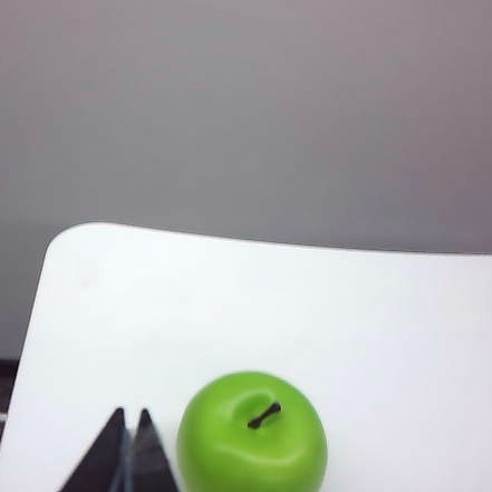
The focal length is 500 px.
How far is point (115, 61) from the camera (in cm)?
73.7
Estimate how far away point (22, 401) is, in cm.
33.2
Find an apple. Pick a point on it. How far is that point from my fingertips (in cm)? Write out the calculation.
Where the fingertips would meet: at (129, 428), depth ≈ 9.5 cm
Apple: at (250, 435), depth ≈ 25.6 cm
Ahead = object depth - fingertip depth = 25.6 - 9.5 = 16.1 cm
Right of the fingertips ≈ 4.5 cm
Down from the fingertips ≈ 6.8 cm
Distance = √(ahead² + right² + down²) = √(16.1² + 4.5² + 6.8²) = 18.0 cm
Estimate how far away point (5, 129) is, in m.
0.79
